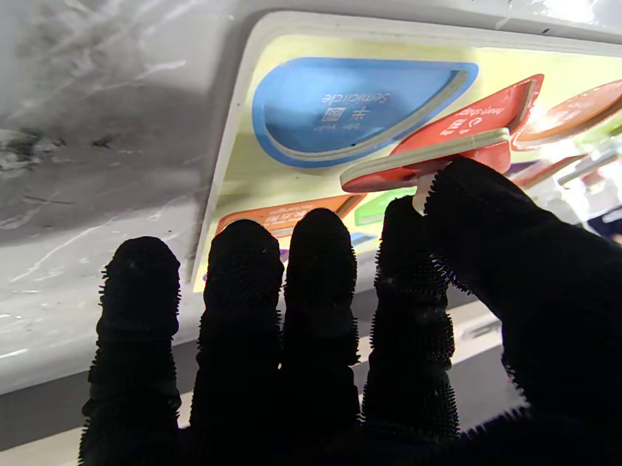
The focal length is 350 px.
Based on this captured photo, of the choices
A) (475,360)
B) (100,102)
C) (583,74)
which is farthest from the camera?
(475,360)

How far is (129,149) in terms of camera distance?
80 mm

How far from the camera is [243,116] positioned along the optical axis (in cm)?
8.0

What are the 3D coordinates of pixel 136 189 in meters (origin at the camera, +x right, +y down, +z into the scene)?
(-0.047, -0.012, 0.096)

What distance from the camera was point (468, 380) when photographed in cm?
70.0

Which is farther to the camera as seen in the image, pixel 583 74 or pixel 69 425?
pixel 69 425

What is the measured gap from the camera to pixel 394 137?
0.108m

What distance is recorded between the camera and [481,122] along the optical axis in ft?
0.391

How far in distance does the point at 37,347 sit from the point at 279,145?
246 mm

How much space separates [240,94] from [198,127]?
0.046 ft

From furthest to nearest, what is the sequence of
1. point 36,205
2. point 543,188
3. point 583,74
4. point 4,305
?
point 543,188
point 4,305
point 583,74
point 36,205

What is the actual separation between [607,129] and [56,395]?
545 mm

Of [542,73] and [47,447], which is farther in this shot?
[47,447]

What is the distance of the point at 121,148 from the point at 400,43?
0.208 feet

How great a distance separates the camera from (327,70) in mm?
73

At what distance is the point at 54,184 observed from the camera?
8.2cm

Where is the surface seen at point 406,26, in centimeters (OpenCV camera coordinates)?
(1.9, -4.0, 7.0)

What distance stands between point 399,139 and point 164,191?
0.072 m

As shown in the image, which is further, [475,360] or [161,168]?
[475,360]

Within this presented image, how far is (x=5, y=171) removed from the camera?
2.89 inches

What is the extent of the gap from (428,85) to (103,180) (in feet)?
0.275

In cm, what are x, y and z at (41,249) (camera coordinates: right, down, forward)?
(-8.5, 0.5, 11.0)

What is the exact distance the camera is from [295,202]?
135 mm
